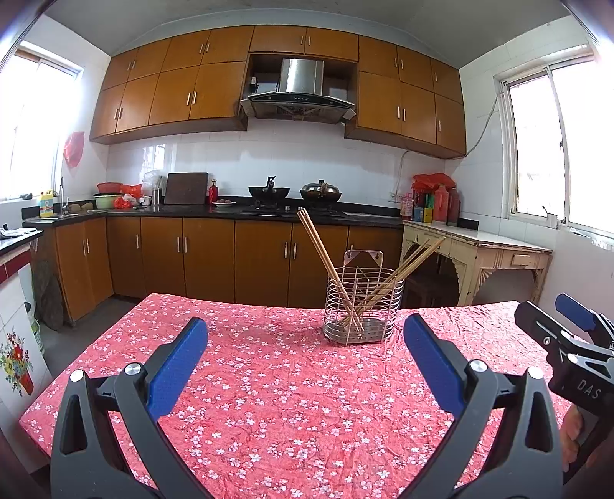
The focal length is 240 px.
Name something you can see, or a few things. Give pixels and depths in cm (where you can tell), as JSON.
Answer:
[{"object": "dark counter", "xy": [230, 211], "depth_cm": 153.9}, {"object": "wire utensil holder", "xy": [360, 309]}, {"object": "red flowered tablecloth", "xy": [269, 403], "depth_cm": 26.1}]

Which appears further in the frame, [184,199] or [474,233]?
[184,199]

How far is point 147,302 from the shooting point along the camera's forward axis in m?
0.458

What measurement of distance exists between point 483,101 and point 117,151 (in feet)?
11.711

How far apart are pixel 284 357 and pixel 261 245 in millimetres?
1194

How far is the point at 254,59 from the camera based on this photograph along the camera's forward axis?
1.475m

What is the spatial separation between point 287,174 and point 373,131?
81.1 centimetres

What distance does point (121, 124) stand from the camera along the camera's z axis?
1.373 m

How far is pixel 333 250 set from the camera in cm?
156.2

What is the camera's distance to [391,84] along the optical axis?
1.513 m

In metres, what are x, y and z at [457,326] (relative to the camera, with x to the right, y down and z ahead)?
(0.372, 0.190, 0.478)

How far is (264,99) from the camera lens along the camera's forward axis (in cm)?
142.6

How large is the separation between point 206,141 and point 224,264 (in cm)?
117.6

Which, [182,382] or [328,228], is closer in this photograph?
[182,382]

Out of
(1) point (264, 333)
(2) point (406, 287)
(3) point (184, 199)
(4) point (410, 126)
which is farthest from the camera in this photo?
(3) point (184, 199)

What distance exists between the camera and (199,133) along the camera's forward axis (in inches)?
71.43

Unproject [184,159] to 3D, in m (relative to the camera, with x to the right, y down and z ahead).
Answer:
(-1.113, -0.822, 1.850)

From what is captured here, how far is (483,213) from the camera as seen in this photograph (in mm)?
1545
